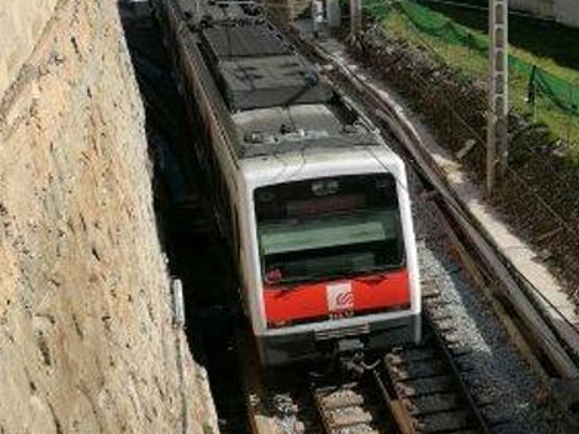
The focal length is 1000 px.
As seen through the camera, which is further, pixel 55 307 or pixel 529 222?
pixel 529 222

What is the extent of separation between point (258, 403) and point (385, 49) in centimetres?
1889

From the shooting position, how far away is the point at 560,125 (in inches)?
804

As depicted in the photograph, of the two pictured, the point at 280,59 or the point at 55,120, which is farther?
the point at 280,59

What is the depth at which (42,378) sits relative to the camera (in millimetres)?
6380

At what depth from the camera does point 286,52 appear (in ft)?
57.5

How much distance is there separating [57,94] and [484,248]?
346 inches

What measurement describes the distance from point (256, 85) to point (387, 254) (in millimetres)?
3790

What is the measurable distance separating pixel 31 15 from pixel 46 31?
1.99 ft

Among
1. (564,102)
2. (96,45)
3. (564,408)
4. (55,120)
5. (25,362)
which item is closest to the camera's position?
(25,362)

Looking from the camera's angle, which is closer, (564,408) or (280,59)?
(564,408)

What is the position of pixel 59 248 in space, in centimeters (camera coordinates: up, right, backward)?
(-24, -174, -792)

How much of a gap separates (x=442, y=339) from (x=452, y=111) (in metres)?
10.7

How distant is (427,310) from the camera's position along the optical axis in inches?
589

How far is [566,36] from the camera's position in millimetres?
31548

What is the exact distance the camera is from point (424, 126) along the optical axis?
24.3 m

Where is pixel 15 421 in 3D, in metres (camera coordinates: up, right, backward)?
(-1.12, -1.49, -5.66)

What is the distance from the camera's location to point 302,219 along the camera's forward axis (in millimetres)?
12211

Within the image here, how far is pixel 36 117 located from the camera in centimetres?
869

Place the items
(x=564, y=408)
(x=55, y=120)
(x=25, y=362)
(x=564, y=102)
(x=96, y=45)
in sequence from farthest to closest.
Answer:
(x=564, y=102)
(x=96, y=45)
(x=564, y=408)
(x=55, y=120)
(x=25, y=362)

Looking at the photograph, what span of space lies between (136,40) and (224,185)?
23.4 m

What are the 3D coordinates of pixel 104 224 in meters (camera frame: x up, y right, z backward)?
(-0.08, -1.85, -10.39)

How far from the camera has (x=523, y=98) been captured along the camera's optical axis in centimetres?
2268
